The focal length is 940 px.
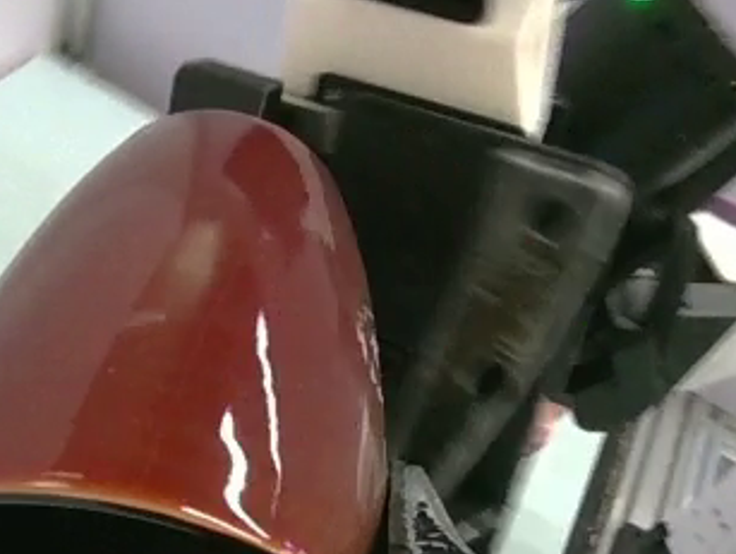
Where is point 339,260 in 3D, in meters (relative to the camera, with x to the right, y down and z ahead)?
(-0.005, -0.002, 0.148)

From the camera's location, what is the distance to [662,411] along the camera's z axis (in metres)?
0.961

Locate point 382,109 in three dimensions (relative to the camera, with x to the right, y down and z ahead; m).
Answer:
(0.003, -0.034, 0.195)

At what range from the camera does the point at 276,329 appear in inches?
4.81

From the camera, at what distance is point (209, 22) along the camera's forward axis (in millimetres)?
983

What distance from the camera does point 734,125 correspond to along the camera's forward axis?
0.250m

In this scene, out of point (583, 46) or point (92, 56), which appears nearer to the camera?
point (583, 46)

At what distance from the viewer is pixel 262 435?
0.108m

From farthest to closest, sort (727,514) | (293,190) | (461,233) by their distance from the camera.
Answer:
(727,514) > (461,233) > (293,190)

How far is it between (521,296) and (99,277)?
3.65 inches

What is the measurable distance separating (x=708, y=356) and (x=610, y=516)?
0.555 meters

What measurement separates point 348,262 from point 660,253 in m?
0.164

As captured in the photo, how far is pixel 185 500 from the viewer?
0.317 ft

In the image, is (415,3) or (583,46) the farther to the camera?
(583,46)

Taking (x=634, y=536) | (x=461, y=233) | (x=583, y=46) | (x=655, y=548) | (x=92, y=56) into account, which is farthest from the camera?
(x=92, y=56)

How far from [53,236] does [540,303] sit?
0.096 metres

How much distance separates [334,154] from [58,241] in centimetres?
7.9

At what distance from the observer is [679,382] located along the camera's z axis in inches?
13.11

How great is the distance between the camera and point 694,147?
0.824ft

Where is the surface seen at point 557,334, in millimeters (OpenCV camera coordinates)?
(38, 12, 190)

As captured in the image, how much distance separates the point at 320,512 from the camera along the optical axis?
105 mm

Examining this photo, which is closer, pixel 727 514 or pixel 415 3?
pixel 415 3

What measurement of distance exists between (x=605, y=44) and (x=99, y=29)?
2.957 feet
